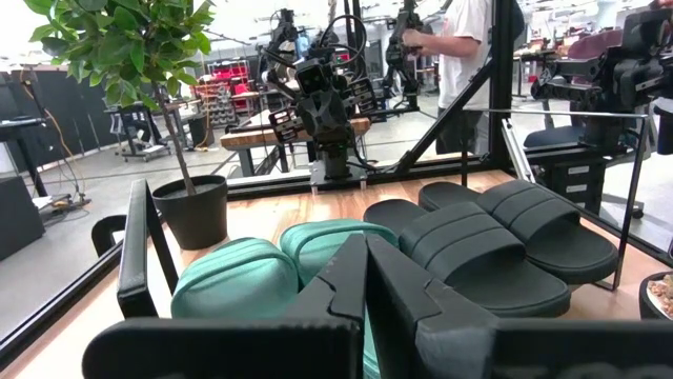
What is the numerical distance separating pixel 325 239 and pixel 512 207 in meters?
0.189

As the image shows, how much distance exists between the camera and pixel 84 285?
47.5cm

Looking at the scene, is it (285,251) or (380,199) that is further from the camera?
(380,199)

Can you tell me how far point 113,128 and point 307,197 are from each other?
6179mm

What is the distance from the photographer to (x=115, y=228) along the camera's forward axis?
0.616 metres

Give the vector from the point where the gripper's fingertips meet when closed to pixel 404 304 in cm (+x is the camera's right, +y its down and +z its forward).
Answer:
(0.3, 0.3, -4.3)

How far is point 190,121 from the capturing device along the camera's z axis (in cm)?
600.5

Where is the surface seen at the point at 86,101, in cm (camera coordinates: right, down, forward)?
(-386.5, -139.1, 516.1)

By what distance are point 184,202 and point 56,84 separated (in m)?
5.634

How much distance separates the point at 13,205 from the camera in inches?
113.56

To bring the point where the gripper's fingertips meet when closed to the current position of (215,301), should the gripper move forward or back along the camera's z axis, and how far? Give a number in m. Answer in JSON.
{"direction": "forward", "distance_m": 0.154}

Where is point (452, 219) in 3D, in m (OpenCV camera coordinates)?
(0.105, 0.025, 0.316)

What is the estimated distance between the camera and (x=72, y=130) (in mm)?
4859

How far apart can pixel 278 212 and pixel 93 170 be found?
5.710 metres

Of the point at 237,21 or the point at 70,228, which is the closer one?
the point at 70,228

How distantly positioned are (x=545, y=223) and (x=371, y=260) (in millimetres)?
292

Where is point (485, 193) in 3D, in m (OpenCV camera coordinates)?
(0.161, 0.001, 0.375)

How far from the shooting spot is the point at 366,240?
0.099m

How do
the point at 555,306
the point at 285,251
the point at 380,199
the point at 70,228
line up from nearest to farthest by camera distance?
the point at 555,306
the point at 285,251
the point at 380,199
the point at 70,228

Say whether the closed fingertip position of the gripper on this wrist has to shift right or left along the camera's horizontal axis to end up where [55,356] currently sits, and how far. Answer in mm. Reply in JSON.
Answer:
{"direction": "left", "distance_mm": 307}

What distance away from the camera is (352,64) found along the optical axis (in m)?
0.607

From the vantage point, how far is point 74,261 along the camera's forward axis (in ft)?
8.448

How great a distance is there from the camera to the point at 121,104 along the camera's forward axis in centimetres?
46.6

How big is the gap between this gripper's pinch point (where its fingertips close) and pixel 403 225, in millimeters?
277

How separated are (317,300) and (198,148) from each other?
6422 millimetres

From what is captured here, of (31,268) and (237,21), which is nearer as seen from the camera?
(31,268)

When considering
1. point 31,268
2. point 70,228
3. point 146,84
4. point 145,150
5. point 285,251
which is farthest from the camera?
point 145,150
